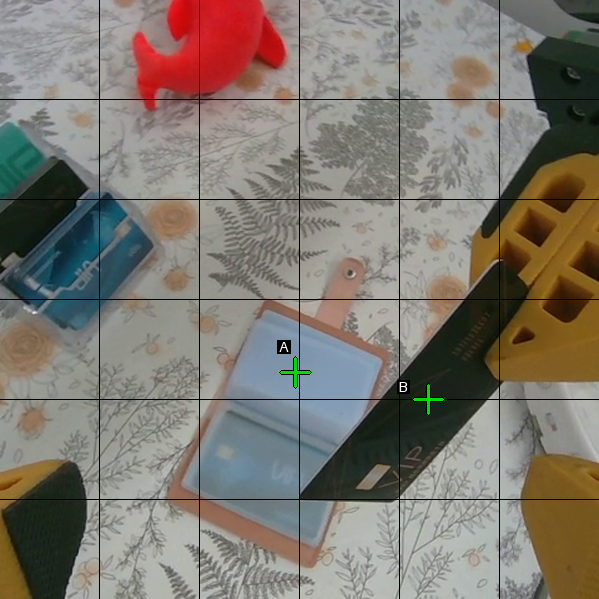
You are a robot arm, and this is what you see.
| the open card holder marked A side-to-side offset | left by 0.2 cm |
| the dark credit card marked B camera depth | 14.4 cm |
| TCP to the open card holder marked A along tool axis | 22.5 cm |
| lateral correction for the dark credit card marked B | right |
